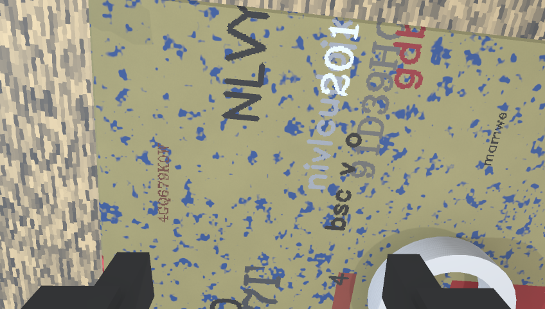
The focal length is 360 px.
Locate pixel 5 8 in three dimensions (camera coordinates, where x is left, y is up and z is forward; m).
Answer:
(0.609, 0.332, 0.825)

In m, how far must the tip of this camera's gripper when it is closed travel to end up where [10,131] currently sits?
1.04

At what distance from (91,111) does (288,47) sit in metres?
0.82

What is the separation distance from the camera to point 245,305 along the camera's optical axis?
292 mm

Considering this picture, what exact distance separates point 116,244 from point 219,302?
0.09 m

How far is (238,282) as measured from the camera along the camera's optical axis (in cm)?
28.4

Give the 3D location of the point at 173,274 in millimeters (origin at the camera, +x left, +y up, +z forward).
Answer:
(76, -93, 280)

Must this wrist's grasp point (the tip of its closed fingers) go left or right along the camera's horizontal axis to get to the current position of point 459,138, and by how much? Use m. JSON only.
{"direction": "right", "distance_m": 0.132}

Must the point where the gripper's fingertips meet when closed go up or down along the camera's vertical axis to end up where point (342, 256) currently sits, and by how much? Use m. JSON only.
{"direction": "down", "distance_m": 0.041}

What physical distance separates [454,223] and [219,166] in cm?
18.1

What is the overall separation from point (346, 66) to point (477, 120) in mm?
100

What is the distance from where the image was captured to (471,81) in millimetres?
239

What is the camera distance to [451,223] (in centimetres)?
27.4

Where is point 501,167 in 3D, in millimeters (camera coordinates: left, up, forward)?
(-165, -9, 260)

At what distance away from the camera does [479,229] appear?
27.6cm

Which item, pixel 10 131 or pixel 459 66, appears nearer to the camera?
pixel 459 66

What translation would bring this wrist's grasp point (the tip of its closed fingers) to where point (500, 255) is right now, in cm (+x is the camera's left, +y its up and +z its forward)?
(-18.0, -4.2, 17.0)

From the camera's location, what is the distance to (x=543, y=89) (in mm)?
243

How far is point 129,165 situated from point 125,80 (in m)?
0.06

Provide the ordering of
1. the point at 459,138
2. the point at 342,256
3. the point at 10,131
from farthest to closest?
1. the point at 10,131
2. the point at 342,256
3. the point at 459,138

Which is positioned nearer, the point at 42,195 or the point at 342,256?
the point at 342,256

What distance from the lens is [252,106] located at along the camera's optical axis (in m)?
0.24

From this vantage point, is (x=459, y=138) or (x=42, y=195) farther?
(x=42, y=195)

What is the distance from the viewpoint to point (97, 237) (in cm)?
102.1

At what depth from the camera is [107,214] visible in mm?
262

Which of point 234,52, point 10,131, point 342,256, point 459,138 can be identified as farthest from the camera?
point 10,131

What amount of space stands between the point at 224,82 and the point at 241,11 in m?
0.04
